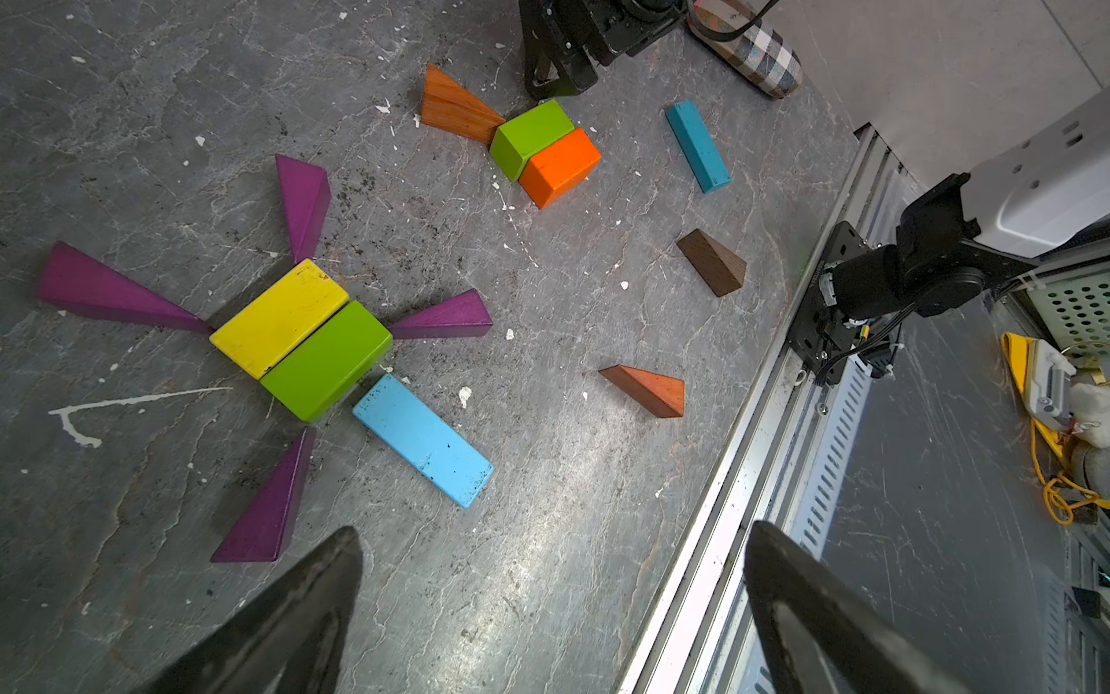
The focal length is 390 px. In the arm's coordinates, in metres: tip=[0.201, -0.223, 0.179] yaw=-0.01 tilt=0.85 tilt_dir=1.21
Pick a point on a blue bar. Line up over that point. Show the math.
Blue bar: at (423, 438)
Going straight down, the gripper lands at: (460, 502)
Error right in the picture: about -0.024 m
Error up in the picture: about 0.034 m
Picture right, in the arm's axes = (cos(yaw), sin(yaw)) = (cos(-0.01), sin(-0.01)) = (1.000, -0.010)
Picture up, in the arm's axes = (-sin(yaw), cos(yaw)) = (0.010, 1.000)
Move = error right * picture right + error up * picture up = -0.024 * (1.000, -0.010) + 0.034 * (0.010, 1.000) = (-0.024, 0.034) m
Goal = tip + move = (0.201, -0.223) + (-0.024, 0.034) = (0.177, -0.189) m
Length of the move = sqrt((-0.024)^2 + 0.034^2) = 0.042 m
Lined up before moving (within 0.02 m)? 0.042 >= 0.02, so no
